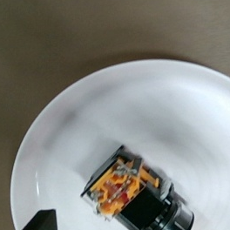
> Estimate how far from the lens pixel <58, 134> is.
Around 22.7 cm
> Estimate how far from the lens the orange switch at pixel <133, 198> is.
Around 20.6 cm
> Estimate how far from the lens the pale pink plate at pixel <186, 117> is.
Around 21.6 cm
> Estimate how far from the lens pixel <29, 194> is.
Around 23.8 cm
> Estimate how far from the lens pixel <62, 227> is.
Around 24.8 cm
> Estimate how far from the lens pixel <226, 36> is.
Around 20.4 cm
